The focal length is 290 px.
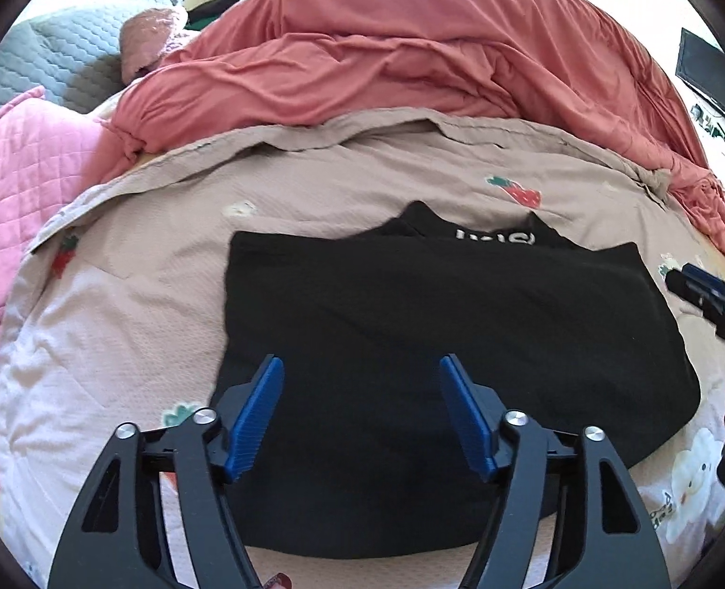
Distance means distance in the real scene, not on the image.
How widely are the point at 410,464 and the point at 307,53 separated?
478mm

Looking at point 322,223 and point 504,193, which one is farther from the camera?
point 504,193

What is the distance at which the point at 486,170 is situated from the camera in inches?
12.83

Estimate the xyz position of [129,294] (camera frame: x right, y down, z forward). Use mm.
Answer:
(-213, 1, 203)

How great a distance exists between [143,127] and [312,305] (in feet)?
1.540

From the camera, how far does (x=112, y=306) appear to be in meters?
0.193

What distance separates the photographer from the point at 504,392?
0.494 ft

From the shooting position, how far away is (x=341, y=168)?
30.9 cm

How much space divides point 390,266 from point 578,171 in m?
0.392

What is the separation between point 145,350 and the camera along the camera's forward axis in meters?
0.179

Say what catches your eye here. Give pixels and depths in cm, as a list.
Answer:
- beige strawberry-print sheet (170,253): 23.1 cm
- coral duvet (406,68): 33.9 cm

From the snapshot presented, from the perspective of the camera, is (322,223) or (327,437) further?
(322,223)

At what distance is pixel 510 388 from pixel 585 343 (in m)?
0.094

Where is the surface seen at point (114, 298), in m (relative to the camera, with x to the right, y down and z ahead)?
(-0.230, 0.005, 0.197)

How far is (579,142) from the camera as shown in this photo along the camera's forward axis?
0.353m

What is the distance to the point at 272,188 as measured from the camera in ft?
0.928

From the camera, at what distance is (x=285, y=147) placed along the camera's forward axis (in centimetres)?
32.8

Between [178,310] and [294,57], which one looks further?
[294,57]
